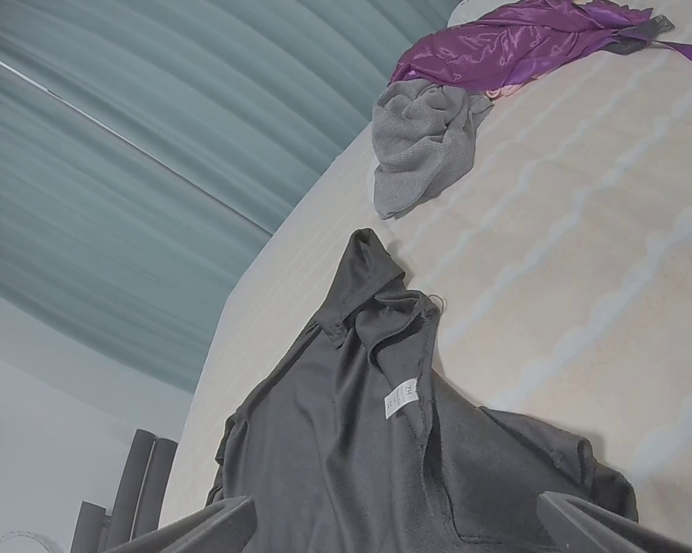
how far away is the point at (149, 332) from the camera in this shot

2068 mm.

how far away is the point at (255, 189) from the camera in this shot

1639 mm.

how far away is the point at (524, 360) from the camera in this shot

165 mm.

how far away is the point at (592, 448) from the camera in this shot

100 mm.

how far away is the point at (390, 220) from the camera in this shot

441 mm.

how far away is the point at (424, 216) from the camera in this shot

371 mm.

